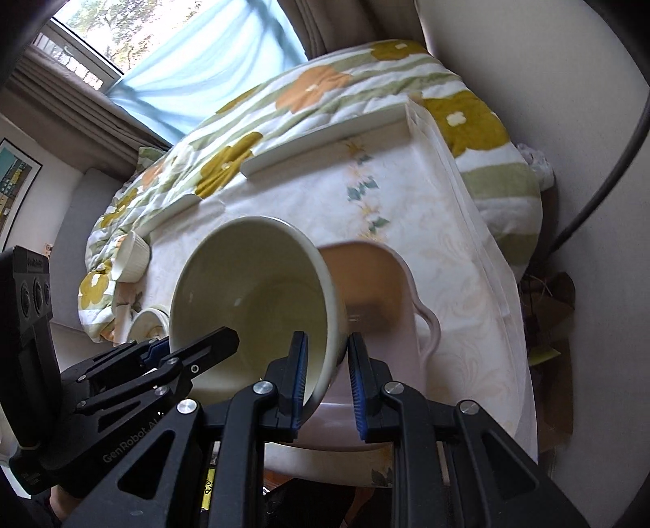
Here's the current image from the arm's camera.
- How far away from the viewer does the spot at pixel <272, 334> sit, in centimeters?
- Close to 15.8 centimeters.
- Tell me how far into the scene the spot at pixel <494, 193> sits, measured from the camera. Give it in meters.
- The camera is 0.365 meters from the spot at pixel <494, 193>.
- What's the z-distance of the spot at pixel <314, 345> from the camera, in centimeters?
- Around 14.4 centimeters.
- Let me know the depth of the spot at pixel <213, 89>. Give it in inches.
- That's 41.0 inches.
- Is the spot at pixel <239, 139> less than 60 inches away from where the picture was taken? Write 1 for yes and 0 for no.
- 1
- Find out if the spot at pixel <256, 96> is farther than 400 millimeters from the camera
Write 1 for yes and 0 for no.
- 1
